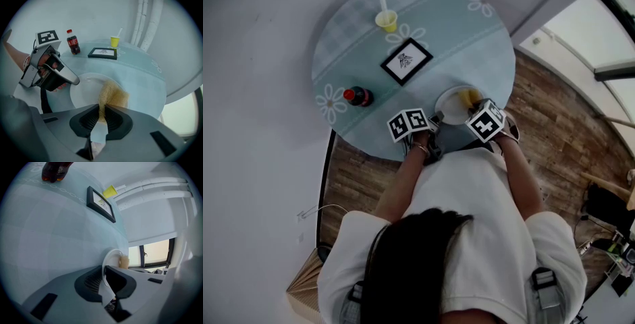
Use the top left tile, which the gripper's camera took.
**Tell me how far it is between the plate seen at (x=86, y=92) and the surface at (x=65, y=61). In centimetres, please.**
Approximately 26.4 cm

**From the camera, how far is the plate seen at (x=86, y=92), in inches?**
Approximately 5.4 in

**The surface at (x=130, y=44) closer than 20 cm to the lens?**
No

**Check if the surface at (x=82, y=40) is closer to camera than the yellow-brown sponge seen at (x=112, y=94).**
No

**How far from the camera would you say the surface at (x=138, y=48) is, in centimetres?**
Approximately 34.8 cm

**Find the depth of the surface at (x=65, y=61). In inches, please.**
Approximately 9.6 in

